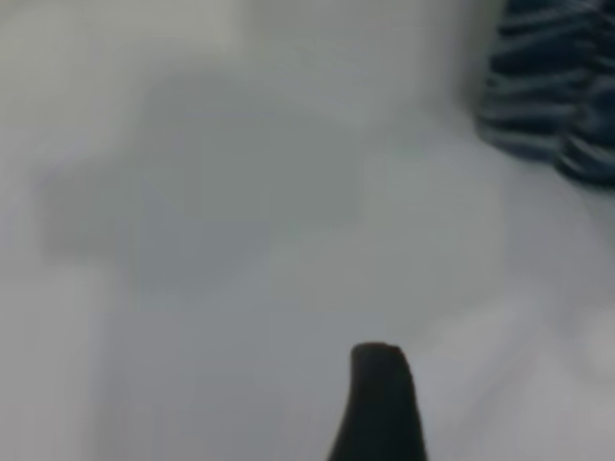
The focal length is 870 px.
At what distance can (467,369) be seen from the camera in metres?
0.296

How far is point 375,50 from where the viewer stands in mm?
265

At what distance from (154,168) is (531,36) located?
119 millimetres

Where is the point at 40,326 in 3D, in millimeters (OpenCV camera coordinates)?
(-85, 30, 276)

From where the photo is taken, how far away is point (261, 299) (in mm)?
282

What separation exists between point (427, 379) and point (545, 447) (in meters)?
0.050

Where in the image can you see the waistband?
[612,41]

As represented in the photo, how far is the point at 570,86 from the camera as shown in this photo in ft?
0.847

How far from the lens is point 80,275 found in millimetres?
273

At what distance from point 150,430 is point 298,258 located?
0.249 feet

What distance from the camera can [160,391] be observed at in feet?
0.938

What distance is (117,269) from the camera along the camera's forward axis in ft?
0.898

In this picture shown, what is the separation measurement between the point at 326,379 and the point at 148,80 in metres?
0.114

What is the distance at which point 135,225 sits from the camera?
271 millimetres

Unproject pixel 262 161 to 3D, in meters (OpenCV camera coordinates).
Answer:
(-0.014, -0.022, 0.270)
